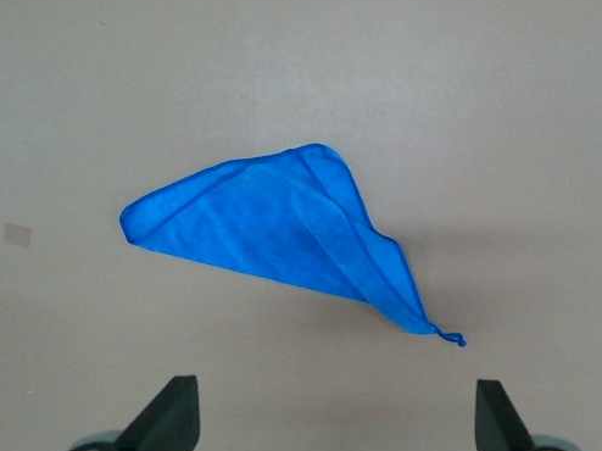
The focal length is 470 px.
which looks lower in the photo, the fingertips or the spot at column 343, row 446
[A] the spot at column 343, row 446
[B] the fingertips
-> [A] the spot at column 343, row 446
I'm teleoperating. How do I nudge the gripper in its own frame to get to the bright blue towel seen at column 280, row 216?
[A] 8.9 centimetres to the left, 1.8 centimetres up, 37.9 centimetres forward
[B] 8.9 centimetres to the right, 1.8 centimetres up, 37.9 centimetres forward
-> [A] 8.9 centimetres to the left, 1.8 centimetres up, 37.9 centimetres forward
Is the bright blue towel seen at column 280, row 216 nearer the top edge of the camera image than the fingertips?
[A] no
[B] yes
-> [B] yes
